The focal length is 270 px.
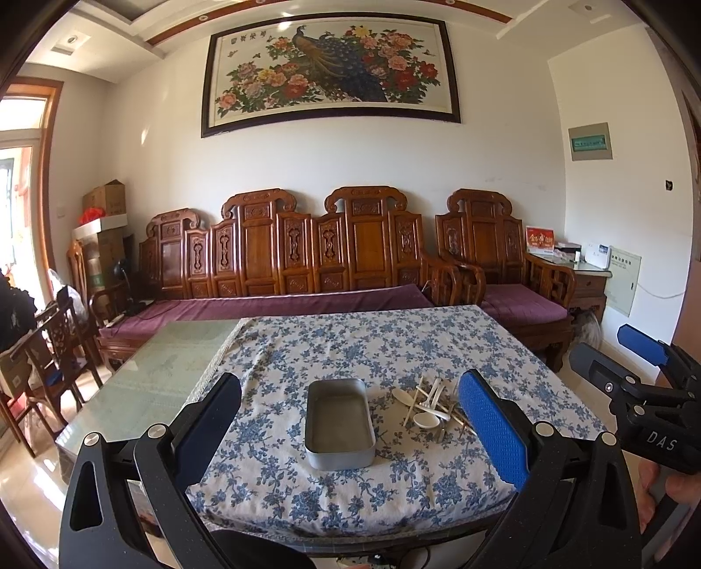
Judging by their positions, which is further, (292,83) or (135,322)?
(292,83)

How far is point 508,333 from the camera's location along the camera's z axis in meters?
0.83

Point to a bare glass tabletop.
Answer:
(161, 363)

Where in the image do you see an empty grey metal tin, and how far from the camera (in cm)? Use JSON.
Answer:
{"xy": [340, 423], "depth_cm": 51.5}

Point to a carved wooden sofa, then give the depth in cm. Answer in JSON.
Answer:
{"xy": [306, 262], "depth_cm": 166.9}

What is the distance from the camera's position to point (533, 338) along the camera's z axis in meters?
1.17

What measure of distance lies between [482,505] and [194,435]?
479 millimetres

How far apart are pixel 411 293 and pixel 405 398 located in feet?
3.37

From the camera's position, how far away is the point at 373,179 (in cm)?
162.4

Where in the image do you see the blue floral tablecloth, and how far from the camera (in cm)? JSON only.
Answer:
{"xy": [351, 349], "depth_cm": 80.0}

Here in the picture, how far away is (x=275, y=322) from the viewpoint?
1002 mm

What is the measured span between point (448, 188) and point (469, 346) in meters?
1.28

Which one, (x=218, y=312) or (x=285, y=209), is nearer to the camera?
(x=218, y=312)

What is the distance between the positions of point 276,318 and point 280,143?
47.82 inches

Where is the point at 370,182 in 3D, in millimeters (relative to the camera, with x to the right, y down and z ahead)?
(135, -745, 1632)

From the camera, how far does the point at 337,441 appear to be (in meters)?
0.47

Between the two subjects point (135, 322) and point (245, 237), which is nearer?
point (135, 322)

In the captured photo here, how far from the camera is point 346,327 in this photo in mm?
952

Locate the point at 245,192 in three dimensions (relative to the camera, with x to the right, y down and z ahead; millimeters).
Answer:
(-698, -702, 1610)

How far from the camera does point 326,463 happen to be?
39.3 cm

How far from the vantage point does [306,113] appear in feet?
4.76
